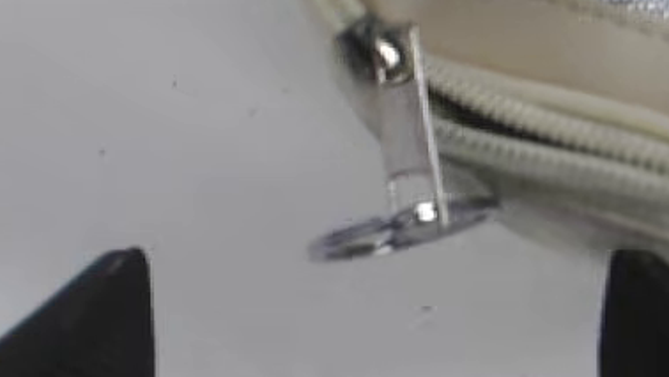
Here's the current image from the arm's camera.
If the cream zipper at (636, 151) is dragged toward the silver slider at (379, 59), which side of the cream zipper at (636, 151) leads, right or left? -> left
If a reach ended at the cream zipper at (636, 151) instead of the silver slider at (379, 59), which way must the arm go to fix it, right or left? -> left
